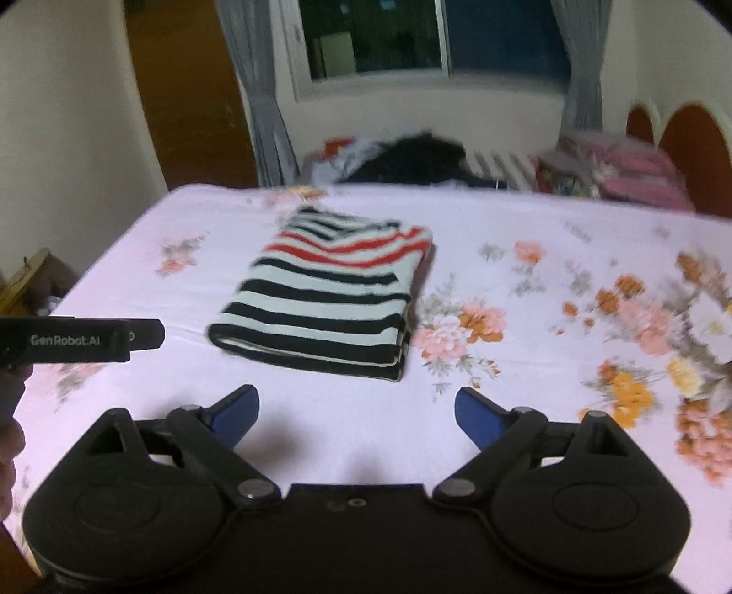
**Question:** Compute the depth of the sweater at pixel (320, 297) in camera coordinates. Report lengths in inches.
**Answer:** 14.4

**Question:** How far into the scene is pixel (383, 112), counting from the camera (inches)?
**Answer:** 66.9

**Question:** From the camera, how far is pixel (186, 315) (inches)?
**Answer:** 17.0

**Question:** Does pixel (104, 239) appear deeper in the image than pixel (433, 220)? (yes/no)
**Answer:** yes

